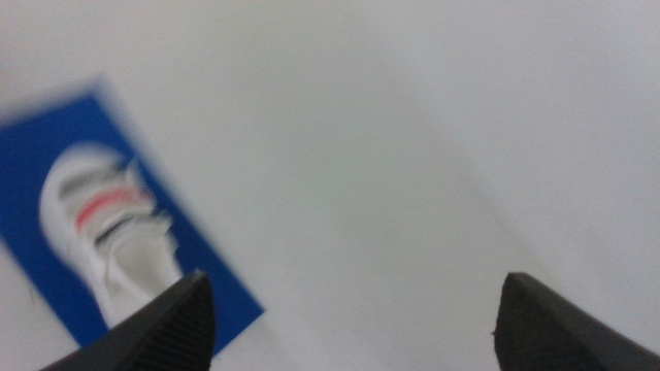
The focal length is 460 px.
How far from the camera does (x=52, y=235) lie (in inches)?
11.21

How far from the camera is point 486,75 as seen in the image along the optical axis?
440mm

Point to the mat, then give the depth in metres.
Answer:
(31, 175), 0.296 metres

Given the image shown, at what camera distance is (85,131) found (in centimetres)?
32.4

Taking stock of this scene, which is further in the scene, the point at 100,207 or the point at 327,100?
the point at 327,100

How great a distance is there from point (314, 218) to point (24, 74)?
0.759ft

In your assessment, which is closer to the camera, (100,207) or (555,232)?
(100,207)

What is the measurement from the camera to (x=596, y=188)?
0.419 meters

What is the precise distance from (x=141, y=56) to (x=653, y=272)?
480 mm

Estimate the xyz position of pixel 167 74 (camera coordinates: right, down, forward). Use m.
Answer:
(-0.125, -0.091, 0.376)

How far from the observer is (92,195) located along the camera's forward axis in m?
0.303

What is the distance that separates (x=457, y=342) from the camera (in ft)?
1.256

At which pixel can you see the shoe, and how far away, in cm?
(108,232), 29.6 cm

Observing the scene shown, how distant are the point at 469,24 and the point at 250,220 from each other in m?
0.270

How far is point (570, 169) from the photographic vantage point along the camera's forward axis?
1.398ft

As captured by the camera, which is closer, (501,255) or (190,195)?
(190,195)

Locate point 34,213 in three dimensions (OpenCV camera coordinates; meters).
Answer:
(-0.177, 0.016, 0.287)

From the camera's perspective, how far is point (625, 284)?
441 mm

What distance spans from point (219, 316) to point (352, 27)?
349 mm
